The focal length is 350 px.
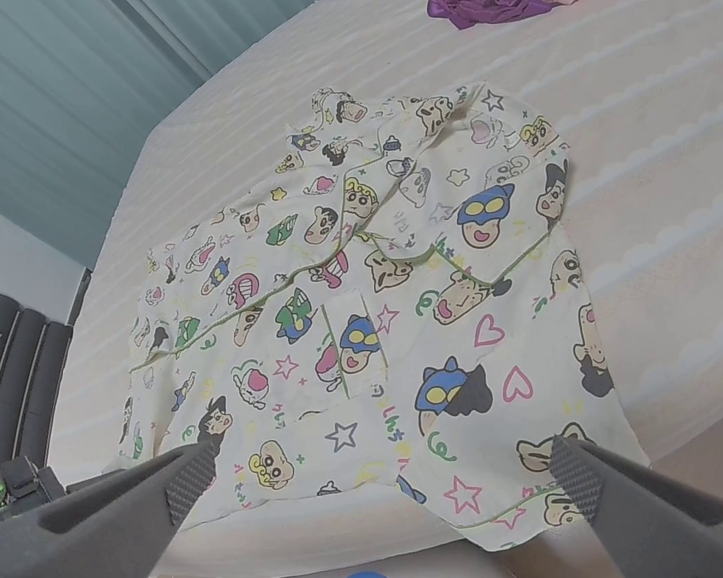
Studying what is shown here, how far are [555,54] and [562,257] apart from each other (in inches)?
11.44

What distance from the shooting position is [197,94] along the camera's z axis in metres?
1.162

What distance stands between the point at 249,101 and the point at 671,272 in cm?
86.1

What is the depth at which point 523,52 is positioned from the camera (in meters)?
0.363

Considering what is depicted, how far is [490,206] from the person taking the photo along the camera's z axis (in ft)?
0.835

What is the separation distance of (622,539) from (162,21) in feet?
6.183

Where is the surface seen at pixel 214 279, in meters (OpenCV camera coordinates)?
(-0.198, -0.011, 0.457)

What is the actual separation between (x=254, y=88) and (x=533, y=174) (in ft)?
2.647

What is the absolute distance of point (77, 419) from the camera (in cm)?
52.4

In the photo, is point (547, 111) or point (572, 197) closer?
point (572, 197)

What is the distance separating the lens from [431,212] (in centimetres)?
31.1

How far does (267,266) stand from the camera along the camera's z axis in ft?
1.338

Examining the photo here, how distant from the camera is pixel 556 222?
0.826ft

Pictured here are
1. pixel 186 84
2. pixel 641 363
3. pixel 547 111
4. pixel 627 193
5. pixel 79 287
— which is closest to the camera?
pixel 641 363

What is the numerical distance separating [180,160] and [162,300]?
493 millimetres

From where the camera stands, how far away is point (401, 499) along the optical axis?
22.6 centimetres

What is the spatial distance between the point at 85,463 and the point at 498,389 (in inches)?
24.23

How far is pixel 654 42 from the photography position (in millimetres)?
268

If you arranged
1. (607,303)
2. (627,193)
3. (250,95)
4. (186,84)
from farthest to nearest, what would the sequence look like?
1. (186,84)
2. (250,95)
3. (627,193)
4. (607,303)

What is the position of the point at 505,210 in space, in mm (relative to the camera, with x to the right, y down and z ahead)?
(107, -59, 249)

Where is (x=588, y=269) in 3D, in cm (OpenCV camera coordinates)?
(16.2, -1.3, 22.5)

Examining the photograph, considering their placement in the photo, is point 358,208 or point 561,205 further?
point 358,208

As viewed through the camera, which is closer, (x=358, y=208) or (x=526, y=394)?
(x=526, y=394)
